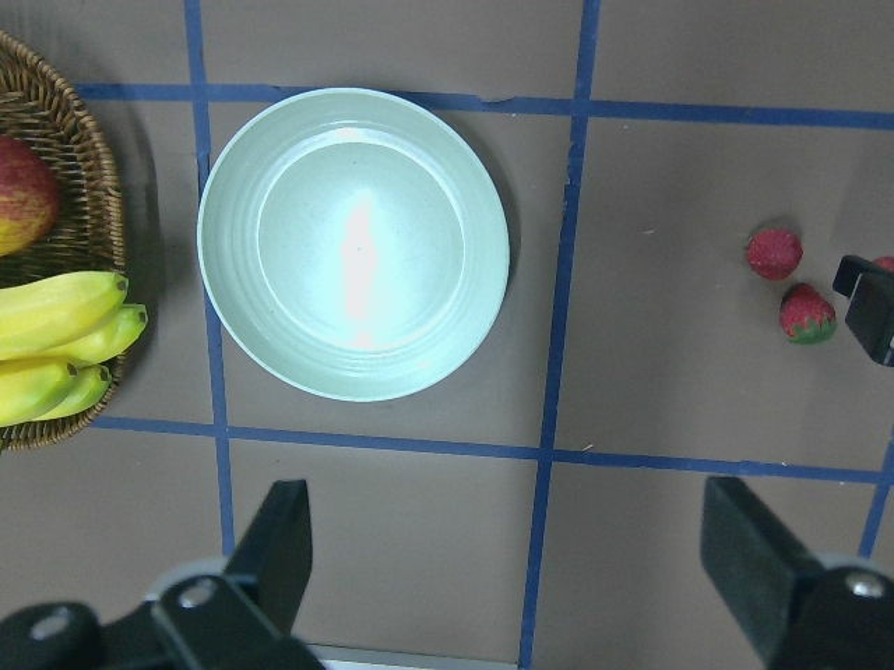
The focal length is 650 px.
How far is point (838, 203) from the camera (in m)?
0.407
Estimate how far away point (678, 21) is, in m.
0.382
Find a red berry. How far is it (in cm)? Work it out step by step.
Pixel: (774, 251)
Edges: (774, 229), (774, 279)
Size in the image = 279 - 229 = 50 px
True size ≈ 3.1 cm
Distance from the camera = focal length · true size / size in the image = 650 · 3.1 / 50 = 40.3 cm
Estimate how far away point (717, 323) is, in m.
0.436
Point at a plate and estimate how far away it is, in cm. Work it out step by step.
Pixel: (355, 240)
Edges: (352, 88), (352, 399)
Size in the image = 399 - 88 = 311 px
True size ≈ 19.9 cm
Distance from the camera = focal length · true size / size in the image = 650 · 19.9 / 311 = 41.6 cm
